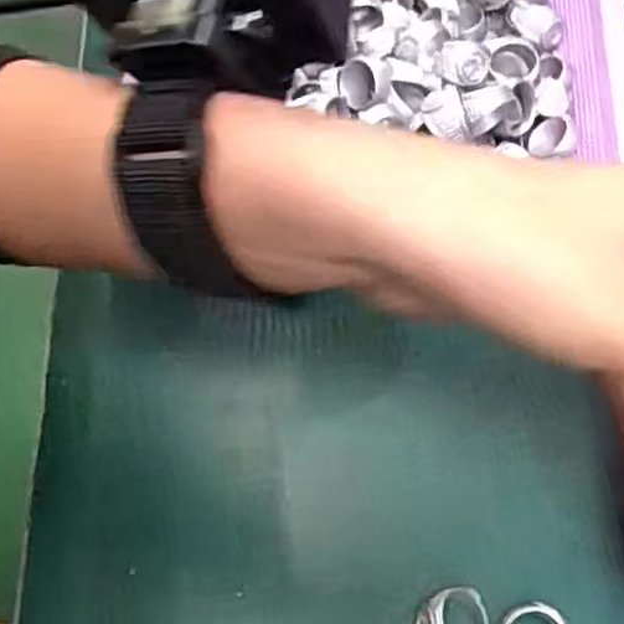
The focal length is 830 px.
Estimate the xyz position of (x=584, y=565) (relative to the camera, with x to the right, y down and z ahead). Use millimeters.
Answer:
(109, 101, 327)

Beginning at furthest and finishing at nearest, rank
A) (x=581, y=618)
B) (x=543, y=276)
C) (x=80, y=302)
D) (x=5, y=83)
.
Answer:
(x=80, y=302), (x=581, y=618), (x=5, y=83), (x=543, y=276)

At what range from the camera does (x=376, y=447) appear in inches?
14.05

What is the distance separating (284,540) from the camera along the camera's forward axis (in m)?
0.338

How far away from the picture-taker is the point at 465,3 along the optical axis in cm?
45.6

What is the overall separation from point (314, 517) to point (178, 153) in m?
0.192

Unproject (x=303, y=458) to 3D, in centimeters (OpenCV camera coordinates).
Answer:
(-0.3, 6.2, 35.3)

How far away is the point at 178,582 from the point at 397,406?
0.380ft

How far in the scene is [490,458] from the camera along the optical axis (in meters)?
0.351

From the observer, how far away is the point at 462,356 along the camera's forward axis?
1.204 ft

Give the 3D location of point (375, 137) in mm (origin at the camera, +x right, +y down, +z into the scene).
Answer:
(14, -40, 186)

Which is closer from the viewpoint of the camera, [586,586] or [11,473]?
[586,586]

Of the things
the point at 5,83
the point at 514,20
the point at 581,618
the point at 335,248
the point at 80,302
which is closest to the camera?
the point at 335,248

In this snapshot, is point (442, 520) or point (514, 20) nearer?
point (442, 520)

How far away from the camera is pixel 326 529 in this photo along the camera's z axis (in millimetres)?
340

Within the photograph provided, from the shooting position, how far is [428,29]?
0.378 meters

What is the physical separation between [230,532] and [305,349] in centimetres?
8.5

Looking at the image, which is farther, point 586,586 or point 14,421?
point 14,421

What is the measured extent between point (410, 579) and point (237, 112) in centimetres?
21.1

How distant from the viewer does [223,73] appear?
0.199 metres

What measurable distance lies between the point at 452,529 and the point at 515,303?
0.195 meters

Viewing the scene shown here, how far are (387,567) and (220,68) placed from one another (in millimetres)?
215

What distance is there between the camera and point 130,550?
326mm
